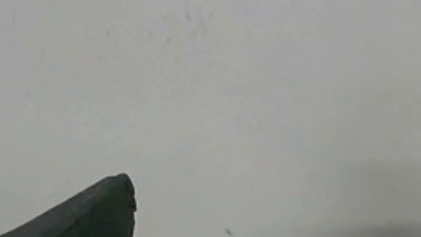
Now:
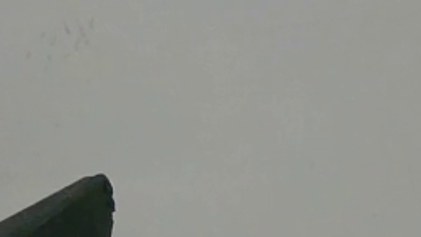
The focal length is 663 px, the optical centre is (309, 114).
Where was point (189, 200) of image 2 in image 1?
[275, 200]
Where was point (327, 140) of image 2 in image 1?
[413, 167]
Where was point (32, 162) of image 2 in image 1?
[140, 136]
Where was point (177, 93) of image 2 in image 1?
[280, 95]
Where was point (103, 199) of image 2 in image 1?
on the gripper
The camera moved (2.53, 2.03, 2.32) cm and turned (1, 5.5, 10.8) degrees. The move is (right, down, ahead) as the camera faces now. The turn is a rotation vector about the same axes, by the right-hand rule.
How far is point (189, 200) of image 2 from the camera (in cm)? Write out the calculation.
Same point in image 1: (275, 200)
Lens distortion: small
Corrected for the turn = (275, 200) rotated by (-1, -5.5, -10.8) degrees = (229, 223)
Shift in x = 229 - 189 = 40 px
Pixels from centre = 229 - 309 = -80 px
Depth = (focal length * move right - pixels from centre * move ahead) / shift = (663 * 2.53 - (-80) * 2.32) / 40 = (1677.39 - (-185.6)) / 40 = 1862.99 / 40 = 46.6 cm
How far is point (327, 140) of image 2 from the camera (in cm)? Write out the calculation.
Same point in image 1: (413, 167)
Lens distortion: small
Corrected for the turn = (413, 167) rotated by (-1, -5.5, -10.8) degrees = (358, 164)
Shift in x = 358 - 327 = 31 px
Pixels from centre = 358 - 309 = 49 px
Depth = (focal length * move right - pixels from centre * move ahead) / shift = (663 * 2.53 - 49 * 2.32) / 31 = (1677.39 - 113.68) / 31 = 1563.71 / 31 = 50.4 cm
